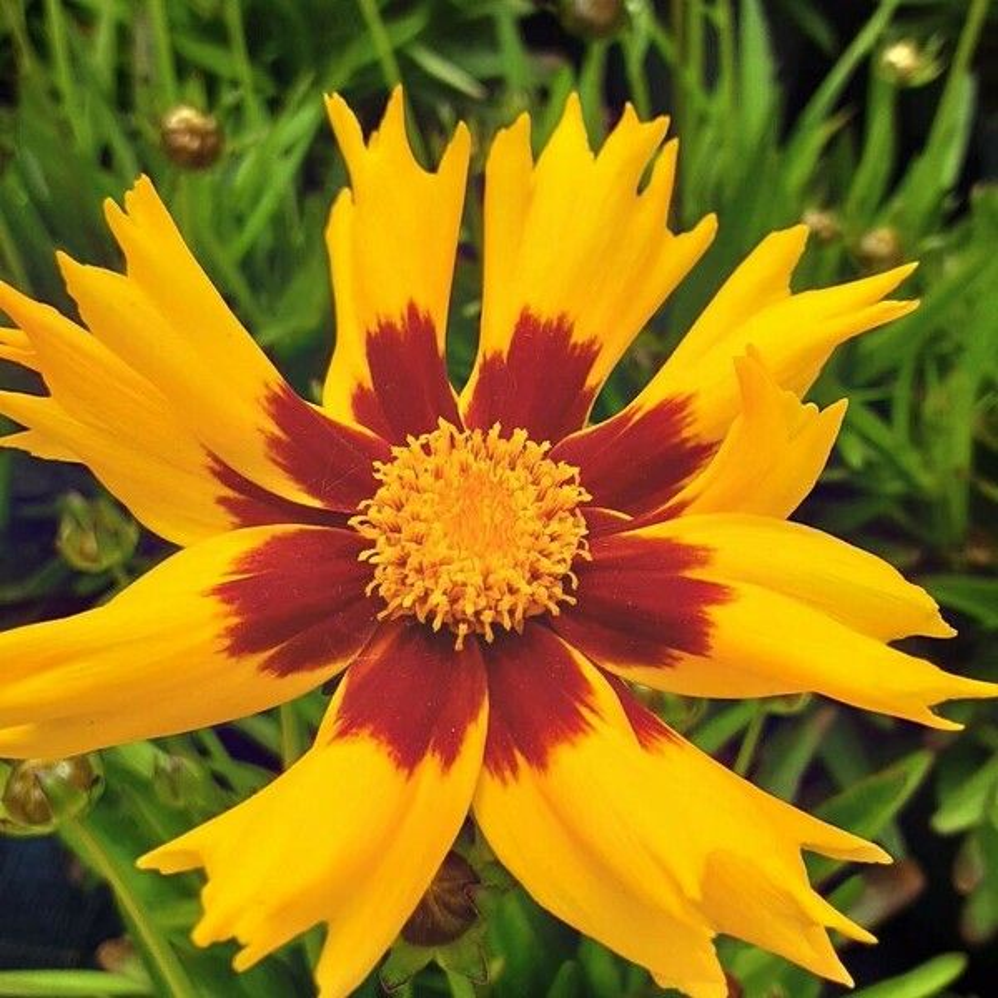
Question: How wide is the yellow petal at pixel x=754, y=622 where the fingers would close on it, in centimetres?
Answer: 1

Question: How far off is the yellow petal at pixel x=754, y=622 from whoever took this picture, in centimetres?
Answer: 12

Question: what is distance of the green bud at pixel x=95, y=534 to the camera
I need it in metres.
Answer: 0.15

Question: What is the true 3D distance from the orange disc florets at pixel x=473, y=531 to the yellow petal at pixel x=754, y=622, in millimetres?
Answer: 17

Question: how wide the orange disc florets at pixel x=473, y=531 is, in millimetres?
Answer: 12

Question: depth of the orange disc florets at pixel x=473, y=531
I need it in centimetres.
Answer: 13

